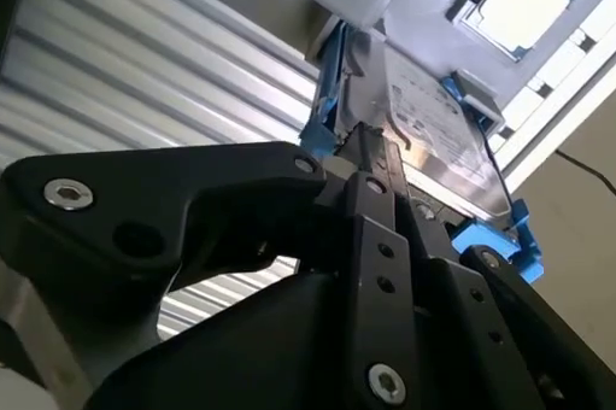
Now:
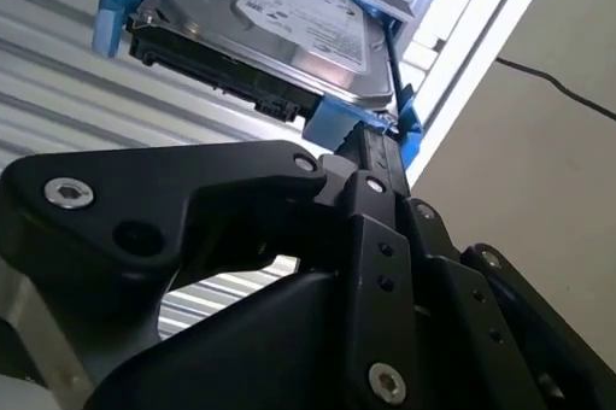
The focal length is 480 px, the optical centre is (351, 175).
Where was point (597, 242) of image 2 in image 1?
[567, 281]
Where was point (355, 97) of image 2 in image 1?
[489, 216]
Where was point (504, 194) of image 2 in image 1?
hidden
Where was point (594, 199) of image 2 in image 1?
[571, 241]
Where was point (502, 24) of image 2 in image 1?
[568, 125]
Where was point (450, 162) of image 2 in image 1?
hidden
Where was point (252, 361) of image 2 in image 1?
on the gripper
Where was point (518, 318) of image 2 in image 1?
on the gripper
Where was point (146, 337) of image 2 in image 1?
on the gripper
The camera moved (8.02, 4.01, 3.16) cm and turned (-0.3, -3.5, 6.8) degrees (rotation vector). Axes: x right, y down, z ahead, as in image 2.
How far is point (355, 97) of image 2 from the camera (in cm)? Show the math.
Match in image 1: (489, 216)
Lens distortion: small
With the camera's turn undone = (489, 216) rotated by (0.3, 3.5, -6.8) degrees = (525, 196)
Disparity in x = 525 - 355 = 170 px
Pixels from centre = 525 - 351 = 174 px
Depth = (focal length * move right - pixels from centre * move ahead) / disparity = (480 * 8.02 - 174 * 3.16) / 170 = (3849.6 - 549.84) / 170 = 3299.76 / 170 = 19.4 cm
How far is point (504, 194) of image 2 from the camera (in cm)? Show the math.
Match in image 1: hidden, so can't triangulate
Depth: about 151.7 cm
